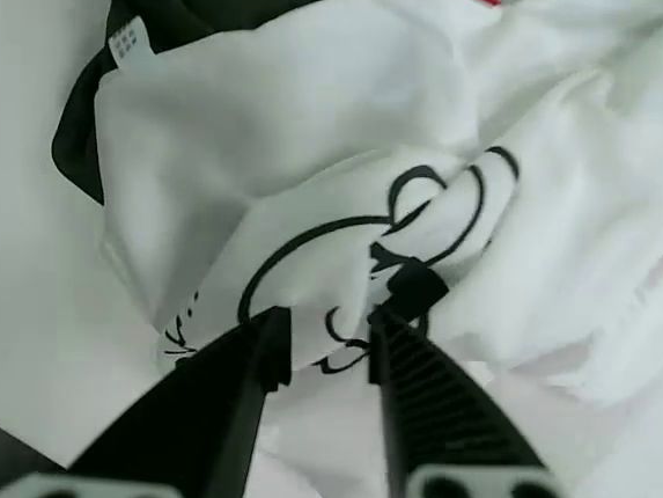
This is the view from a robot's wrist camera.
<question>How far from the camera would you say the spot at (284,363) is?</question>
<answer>Roughly 12.7 centimeters</answer>
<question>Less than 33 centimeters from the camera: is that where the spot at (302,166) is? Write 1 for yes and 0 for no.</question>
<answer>1</answer>
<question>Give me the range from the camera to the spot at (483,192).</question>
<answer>Roughly 14.4 centimeters</answer>
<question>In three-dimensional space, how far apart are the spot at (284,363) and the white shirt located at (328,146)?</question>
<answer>Roughly 6.2 centimeters</answer>
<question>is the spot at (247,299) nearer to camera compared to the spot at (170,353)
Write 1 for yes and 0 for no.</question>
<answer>1</answer>
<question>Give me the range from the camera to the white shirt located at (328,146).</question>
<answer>Roughly 14.9 centimeters</answer>
